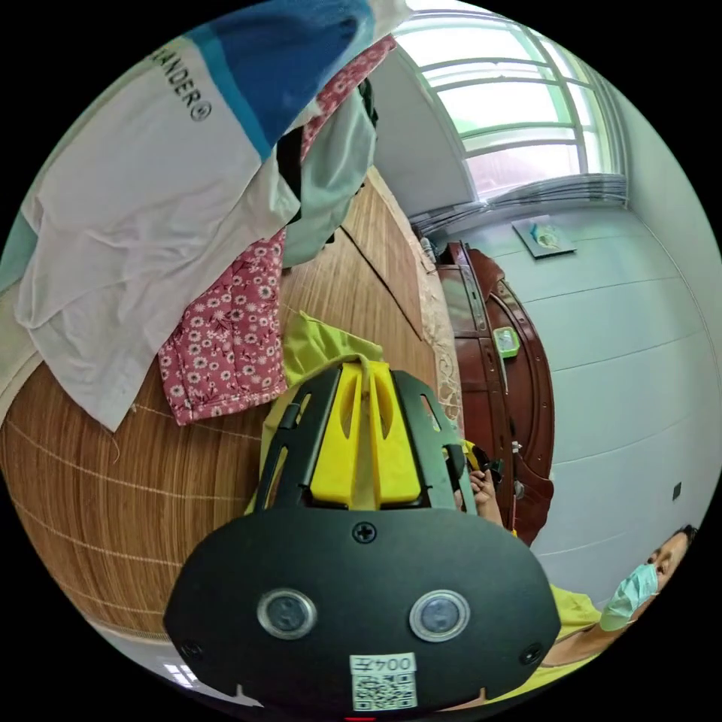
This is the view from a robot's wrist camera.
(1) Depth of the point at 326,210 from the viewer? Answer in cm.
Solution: 32.1
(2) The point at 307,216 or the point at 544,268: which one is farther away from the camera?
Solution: point at 544,268
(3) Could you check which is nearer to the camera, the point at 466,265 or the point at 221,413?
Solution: point at 221,413
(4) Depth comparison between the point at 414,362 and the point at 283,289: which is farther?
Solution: point at 414,362
